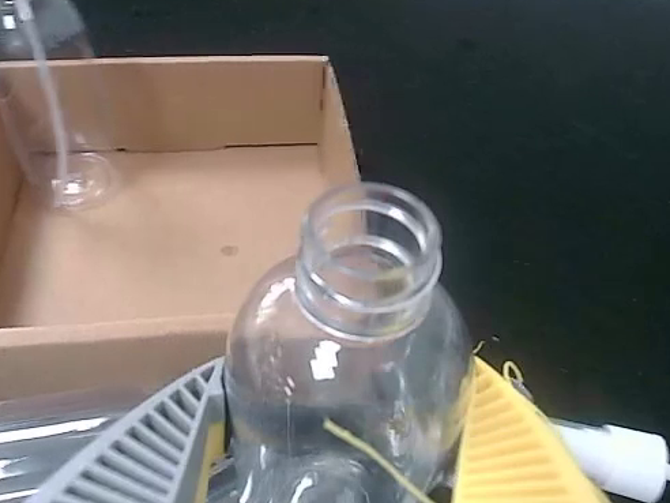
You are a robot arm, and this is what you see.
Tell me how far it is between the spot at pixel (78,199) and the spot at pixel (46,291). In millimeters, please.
50 millimeters.
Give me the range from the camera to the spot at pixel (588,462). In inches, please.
8.8 inches.
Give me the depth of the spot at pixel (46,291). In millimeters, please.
264 millimeters.
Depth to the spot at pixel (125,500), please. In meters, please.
0.085 meters.
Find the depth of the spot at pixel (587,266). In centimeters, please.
29.9 centimeters.
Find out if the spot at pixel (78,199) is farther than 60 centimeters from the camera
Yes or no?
No.
